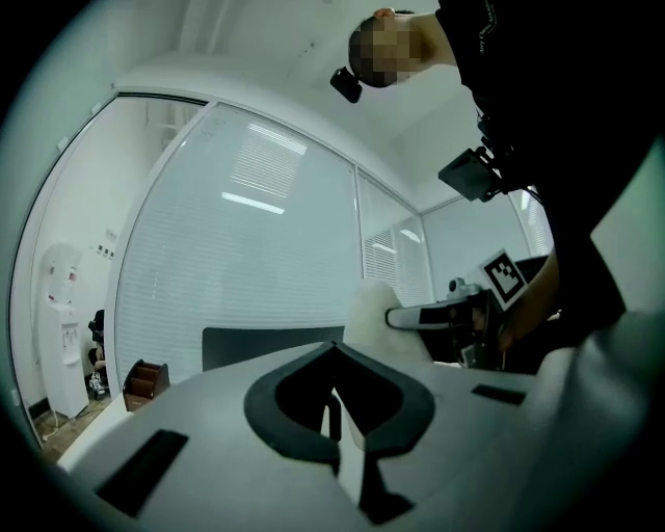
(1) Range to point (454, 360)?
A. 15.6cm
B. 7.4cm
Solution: A. 15.6cm
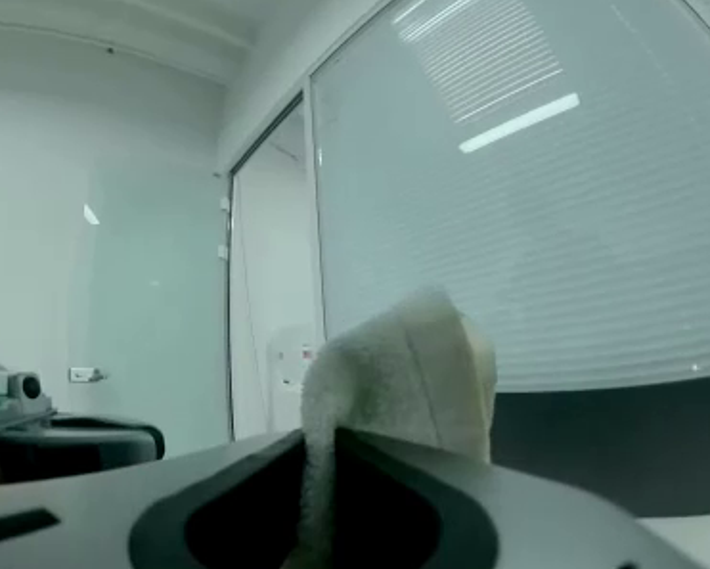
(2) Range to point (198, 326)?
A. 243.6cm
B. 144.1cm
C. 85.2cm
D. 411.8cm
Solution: B. 144.1cm
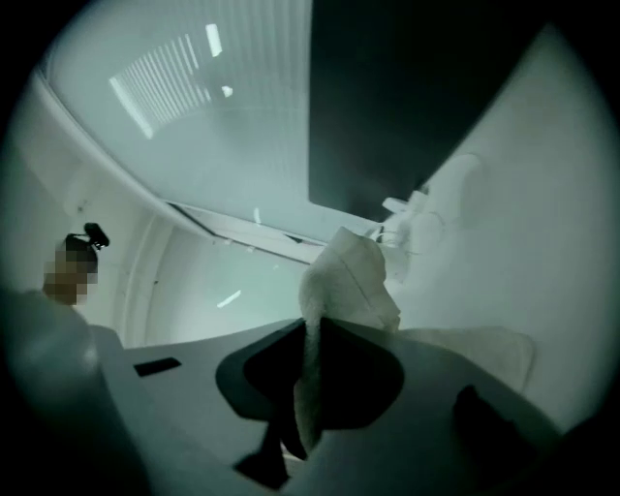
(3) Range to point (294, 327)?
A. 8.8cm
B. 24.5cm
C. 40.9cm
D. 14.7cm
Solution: A. 8.8cm
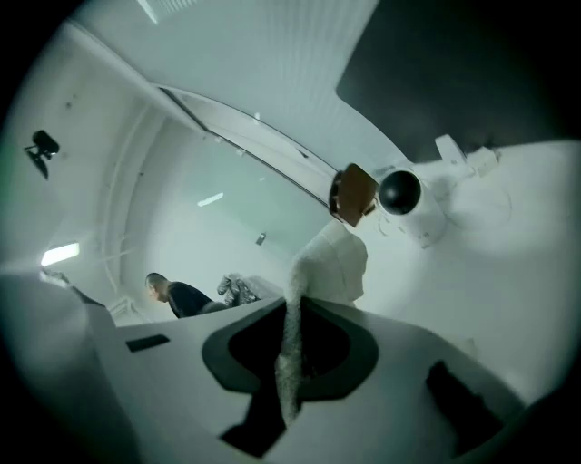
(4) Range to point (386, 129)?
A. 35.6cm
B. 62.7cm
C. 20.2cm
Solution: C. 20.2cm
